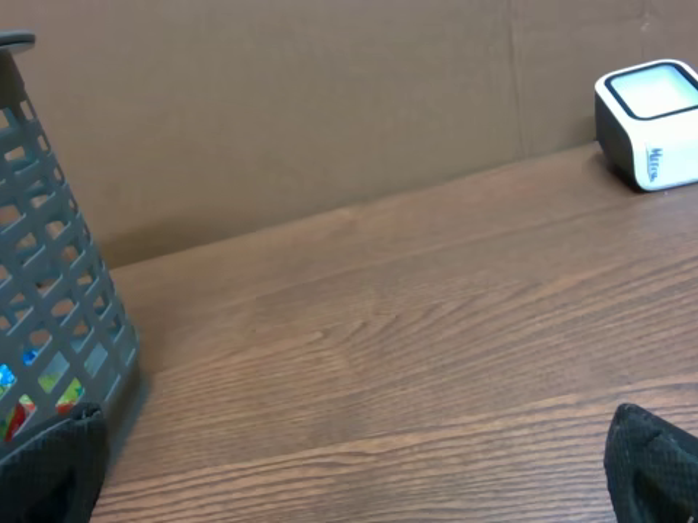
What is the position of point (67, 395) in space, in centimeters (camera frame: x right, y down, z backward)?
(-17.7, 8.4, -29.5)

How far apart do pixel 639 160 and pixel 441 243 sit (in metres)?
0.196

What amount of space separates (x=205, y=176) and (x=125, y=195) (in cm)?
11.9

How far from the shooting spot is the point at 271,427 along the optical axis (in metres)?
0.330

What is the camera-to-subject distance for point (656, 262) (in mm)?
362

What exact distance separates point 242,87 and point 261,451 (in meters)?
0.431

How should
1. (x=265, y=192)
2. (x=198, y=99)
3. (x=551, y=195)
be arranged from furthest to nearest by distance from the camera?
(x=265, y=192) → (x=198, y=99) → (x=551, y=195)

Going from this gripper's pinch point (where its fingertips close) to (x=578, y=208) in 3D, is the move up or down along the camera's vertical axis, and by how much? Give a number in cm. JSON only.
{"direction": "up", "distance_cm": 8.6}

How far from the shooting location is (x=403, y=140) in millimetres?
597

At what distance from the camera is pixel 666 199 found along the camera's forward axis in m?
0.429

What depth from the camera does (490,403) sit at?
29.4 cm

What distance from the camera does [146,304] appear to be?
0.548 metres

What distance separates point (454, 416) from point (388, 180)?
387 mm

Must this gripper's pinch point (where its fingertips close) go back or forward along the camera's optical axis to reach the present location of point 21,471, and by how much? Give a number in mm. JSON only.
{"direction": "back", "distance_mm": 26}

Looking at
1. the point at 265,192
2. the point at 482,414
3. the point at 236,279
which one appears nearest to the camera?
the point at 482,414

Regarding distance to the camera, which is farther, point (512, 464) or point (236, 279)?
point (236, 279)

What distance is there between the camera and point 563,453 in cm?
25.3

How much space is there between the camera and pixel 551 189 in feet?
1.665

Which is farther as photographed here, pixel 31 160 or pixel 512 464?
pixel 31 160

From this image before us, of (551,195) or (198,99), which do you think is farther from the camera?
(198,99)

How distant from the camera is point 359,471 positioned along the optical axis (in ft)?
0.919

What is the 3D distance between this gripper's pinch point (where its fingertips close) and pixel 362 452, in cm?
21.3

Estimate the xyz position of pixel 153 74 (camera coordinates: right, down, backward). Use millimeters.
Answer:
(-236, -226, -569)

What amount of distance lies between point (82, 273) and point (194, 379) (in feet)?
0.418

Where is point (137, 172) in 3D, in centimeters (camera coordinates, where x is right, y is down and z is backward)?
(-28.3, -11.9, -63.1)

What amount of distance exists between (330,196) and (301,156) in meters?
0.066

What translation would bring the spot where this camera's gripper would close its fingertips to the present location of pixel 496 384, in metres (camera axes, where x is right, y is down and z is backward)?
(0.096, 0.046, -0.210)
